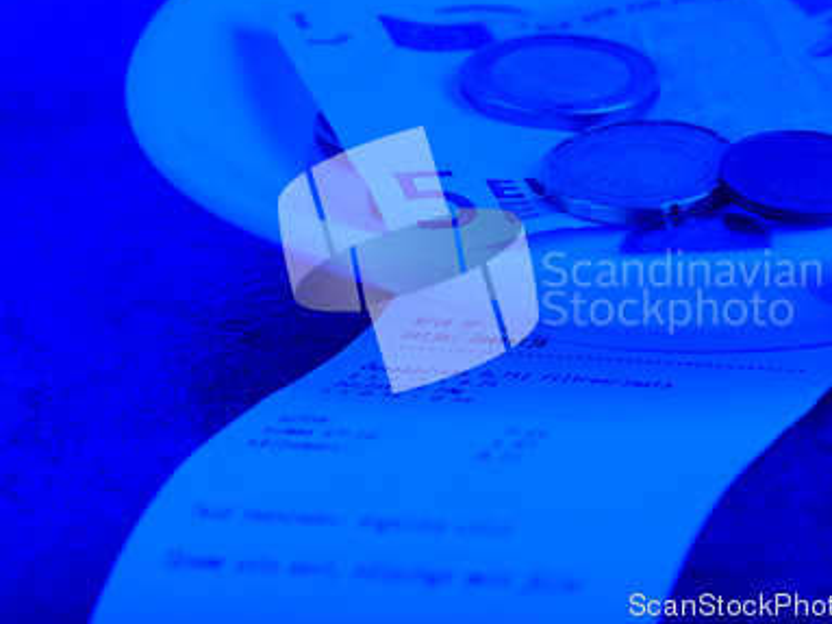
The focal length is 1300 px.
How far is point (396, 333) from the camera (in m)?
0.15
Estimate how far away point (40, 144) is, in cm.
20.0
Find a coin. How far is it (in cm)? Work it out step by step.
Location: (559, 81)
Edge pixels: (461, 79), (659, 83)
Span in pixels = sqrt((659 - 461)^2 + (83 - 79)^2) = 198 px
True span ≈ 2.8 cm
Depth = focal length * true span / span in pixels = 1300 * 2.8 / 198 = 18.4 cm
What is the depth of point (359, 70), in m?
0.19
